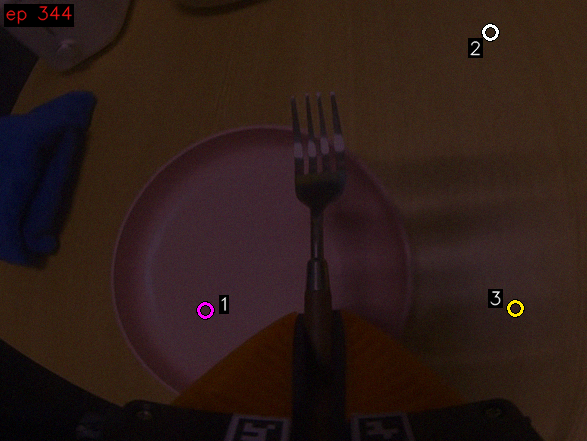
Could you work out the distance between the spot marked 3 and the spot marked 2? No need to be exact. 25 centimeters
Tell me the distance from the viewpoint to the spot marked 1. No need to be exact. 25 centimeters
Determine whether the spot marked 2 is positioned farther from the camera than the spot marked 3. yep
